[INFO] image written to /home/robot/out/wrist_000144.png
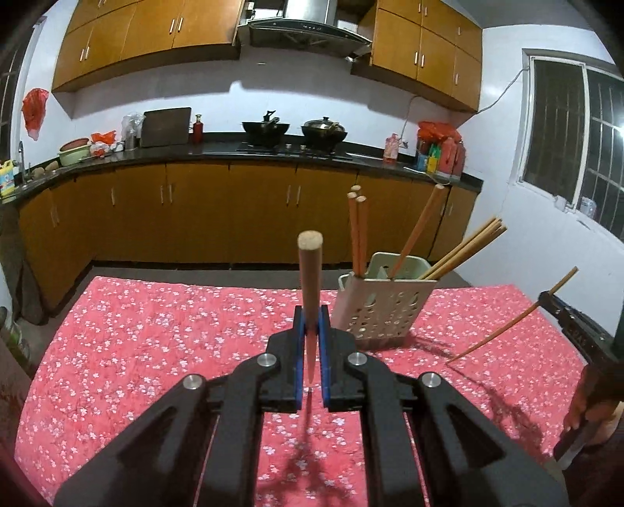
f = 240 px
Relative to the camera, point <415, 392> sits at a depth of 0.07 meters.
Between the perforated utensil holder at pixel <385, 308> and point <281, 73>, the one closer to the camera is the perforated utensil holder at pixel <385, 308>.
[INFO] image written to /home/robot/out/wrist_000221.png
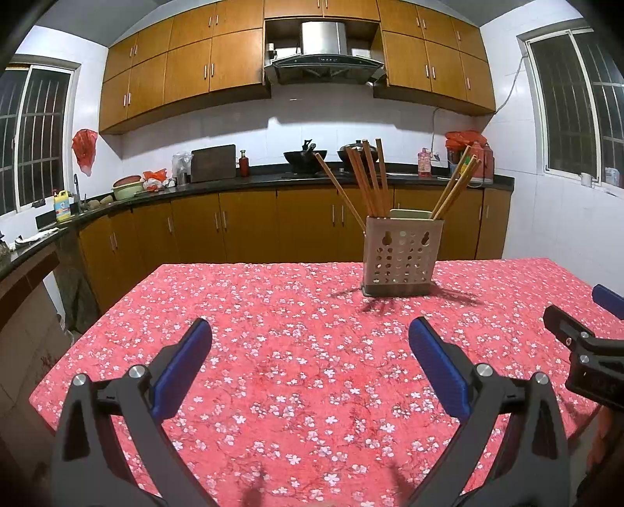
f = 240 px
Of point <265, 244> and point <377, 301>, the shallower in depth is point <377, 301>.
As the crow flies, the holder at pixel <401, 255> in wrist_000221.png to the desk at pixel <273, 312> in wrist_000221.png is 0.23 meters.
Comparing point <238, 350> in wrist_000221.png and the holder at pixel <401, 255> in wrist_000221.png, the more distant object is the holder at pixel <401, 255> in wrist_000221.png.
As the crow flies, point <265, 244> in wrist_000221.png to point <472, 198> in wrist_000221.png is 1.58 meters.
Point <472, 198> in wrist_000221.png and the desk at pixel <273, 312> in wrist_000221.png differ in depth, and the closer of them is the desk at pixel <273, 312> in wrist_000221.png.
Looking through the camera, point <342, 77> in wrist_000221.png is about 1.56 meters away.
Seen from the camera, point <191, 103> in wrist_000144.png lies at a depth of 1.39 meters.
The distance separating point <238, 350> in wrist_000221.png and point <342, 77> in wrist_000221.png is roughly 2.05 meters.
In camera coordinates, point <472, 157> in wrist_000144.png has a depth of 1.67 meters.
